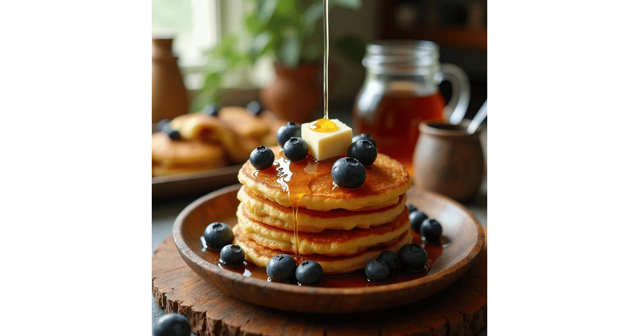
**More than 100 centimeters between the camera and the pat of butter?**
nope

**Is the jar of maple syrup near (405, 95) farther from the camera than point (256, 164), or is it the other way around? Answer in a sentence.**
Of the jar of maple syrup near (405, 95) and point (256, 164), the camera is farther from the jar of maple syrup near (405, 95).

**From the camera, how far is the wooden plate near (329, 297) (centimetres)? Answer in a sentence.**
In this image, the depth of the wooden plate near (329, 297) is roughly 48.8 centimeters.

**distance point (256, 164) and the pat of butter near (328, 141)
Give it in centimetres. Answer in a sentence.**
The pat of butter near (328, 141) lies at a distance from point (256, 164) of about 5.0 centimeters.

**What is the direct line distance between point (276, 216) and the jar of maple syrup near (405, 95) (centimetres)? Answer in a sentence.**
A straight line from point (276, 216) to the jar of maple syrup near (405, 95) would be 25.9 centimeters long.

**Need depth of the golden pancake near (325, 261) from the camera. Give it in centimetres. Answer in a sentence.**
The camera is separated from the golden pancake near (325, 261) by 54.1 centimeters.

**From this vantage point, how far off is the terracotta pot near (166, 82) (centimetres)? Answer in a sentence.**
Relative to the camera, the terracotta pot near (166, 82) sits at a depth of 90.9 centimeters.

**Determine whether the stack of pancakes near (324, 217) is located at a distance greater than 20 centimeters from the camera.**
yep

